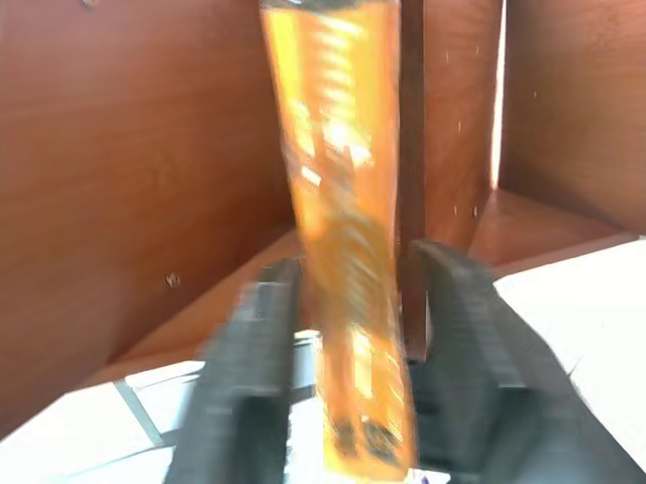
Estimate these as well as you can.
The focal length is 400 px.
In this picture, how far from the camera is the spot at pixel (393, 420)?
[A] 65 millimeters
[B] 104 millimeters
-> B
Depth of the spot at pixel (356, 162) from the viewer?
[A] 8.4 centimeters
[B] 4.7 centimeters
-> A
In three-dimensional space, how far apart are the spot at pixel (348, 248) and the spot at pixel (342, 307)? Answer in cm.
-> 1.5 centimeters
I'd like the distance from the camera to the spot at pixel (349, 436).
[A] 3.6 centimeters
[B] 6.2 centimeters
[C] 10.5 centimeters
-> C
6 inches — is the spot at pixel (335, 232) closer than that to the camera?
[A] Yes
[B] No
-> A
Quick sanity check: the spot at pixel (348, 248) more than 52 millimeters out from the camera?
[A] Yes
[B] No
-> A
